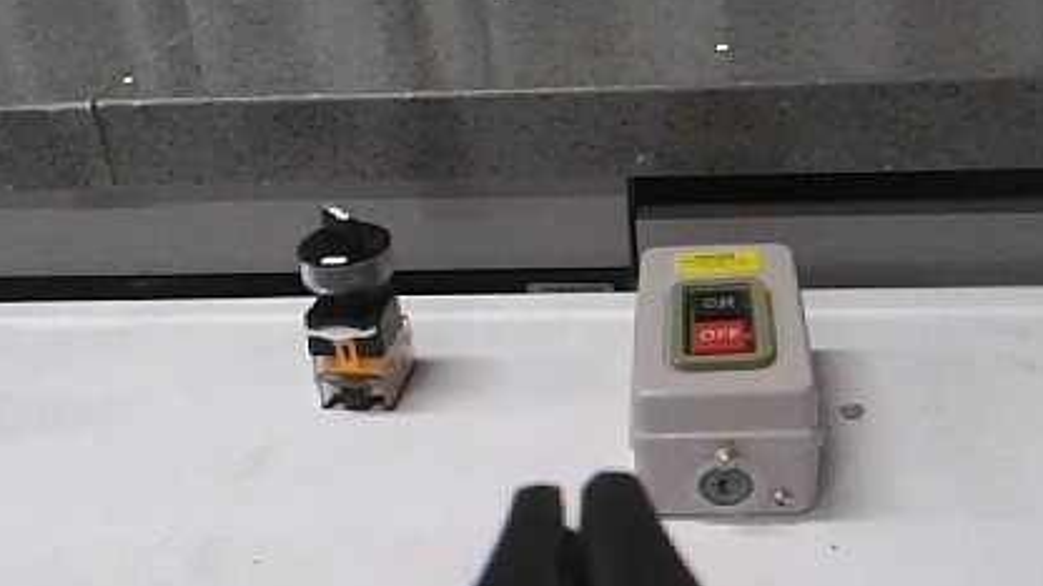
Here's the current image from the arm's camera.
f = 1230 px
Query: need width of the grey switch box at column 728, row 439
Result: I'd estimate 5.5 cm.
